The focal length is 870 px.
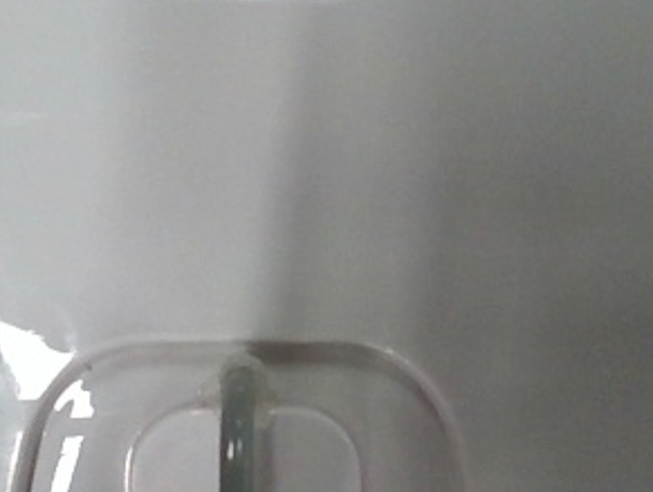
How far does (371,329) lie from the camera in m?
0.21

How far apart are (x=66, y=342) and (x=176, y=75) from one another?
6.9 cm

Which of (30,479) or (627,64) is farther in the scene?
(627,64)

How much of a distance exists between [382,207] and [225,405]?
0.217ft

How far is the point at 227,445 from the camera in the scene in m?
0.17

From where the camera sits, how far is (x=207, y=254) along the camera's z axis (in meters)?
0.21

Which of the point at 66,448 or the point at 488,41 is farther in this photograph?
the point at 488,41

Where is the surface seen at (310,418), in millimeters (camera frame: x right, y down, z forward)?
(-4, 42, 207)

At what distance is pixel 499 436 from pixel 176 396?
78mm

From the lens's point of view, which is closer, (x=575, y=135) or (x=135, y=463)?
(x=135, y=463)

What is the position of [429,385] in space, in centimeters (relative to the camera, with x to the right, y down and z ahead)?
(2.5, 3.4, 21.0)

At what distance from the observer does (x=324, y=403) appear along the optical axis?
209mm

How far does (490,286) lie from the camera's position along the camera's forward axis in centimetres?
21.6

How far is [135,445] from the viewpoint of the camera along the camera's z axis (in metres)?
0.20

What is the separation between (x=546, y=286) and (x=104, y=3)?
12.8 centimetres

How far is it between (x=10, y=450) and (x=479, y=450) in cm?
11.1

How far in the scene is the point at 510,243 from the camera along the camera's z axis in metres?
0.22

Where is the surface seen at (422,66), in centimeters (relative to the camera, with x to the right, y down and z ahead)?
(2.3, -4.4, 21.9)

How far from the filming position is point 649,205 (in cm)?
22.1

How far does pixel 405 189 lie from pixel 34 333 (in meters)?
0.10

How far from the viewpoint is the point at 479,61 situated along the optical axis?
0.22m
